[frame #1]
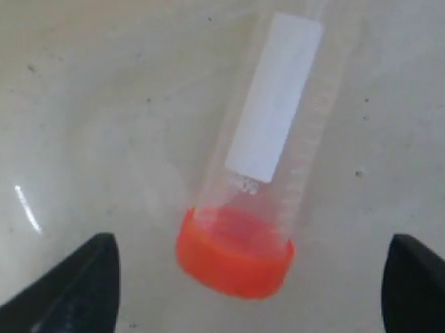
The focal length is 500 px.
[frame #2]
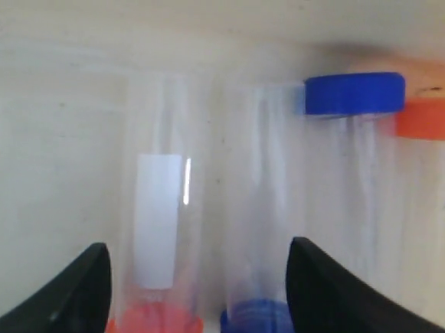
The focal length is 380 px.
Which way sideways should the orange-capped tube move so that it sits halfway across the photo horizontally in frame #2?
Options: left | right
right
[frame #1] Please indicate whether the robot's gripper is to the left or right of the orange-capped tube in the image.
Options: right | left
left
